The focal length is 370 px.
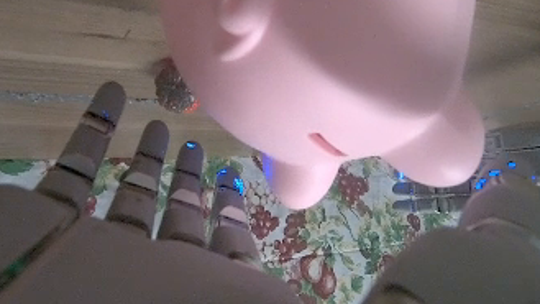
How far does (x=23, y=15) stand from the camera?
0.216 metres

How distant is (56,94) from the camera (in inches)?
13.05

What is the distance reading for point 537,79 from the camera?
1.600 ft

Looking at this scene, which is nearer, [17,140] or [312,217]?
[17,140]

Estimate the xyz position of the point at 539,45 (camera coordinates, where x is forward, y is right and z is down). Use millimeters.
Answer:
(383, 260, -96)

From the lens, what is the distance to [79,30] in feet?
0.789

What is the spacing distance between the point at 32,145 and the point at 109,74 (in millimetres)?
250

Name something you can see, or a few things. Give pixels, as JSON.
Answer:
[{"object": "piggy bank", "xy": [324, 0]}]

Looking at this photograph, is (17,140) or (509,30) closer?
(509,30)

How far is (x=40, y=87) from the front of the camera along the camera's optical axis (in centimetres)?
31.3

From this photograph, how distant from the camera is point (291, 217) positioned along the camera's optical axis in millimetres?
736

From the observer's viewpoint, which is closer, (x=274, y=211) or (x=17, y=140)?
(x=17, y=140)

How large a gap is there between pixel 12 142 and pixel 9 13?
297 mm

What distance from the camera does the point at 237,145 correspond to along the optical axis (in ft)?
2.029

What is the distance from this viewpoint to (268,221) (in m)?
0.708

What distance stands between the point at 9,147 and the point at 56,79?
237 millimetres

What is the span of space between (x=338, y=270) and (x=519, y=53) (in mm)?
494

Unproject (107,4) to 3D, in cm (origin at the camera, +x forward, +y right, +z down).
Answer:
(22.0, -10.1, -8.5)
